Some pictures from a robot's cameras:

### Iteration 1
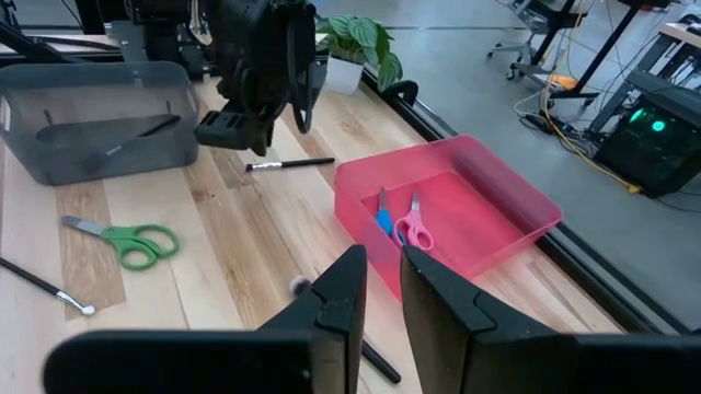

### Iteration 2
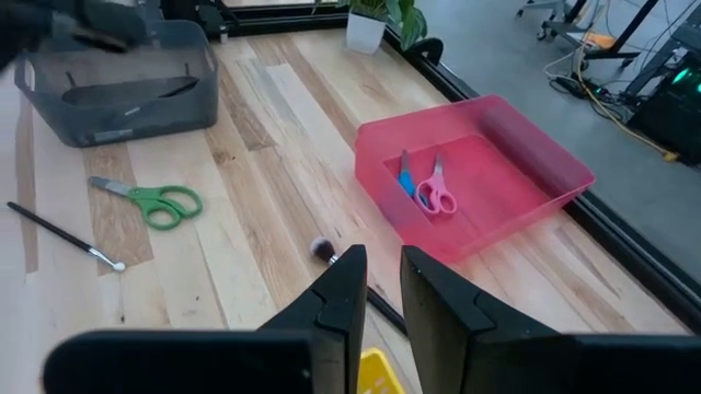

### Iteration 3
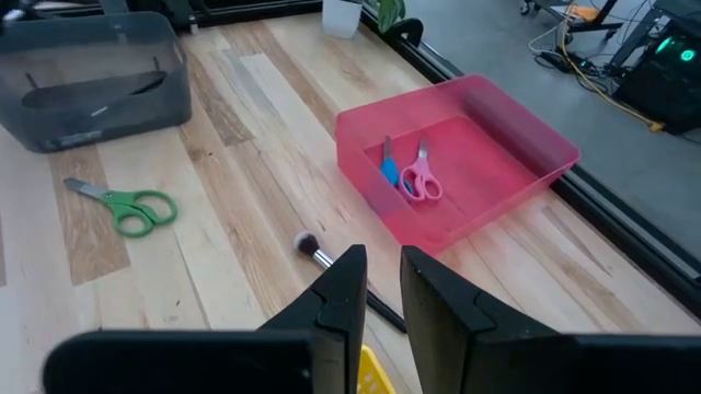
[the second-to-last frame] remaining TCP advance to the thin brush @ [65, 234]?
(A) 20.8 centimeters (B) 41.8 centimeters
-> A
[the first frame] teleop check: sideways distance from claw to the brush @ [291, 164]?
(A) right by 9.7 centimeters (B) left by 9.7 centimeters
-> B
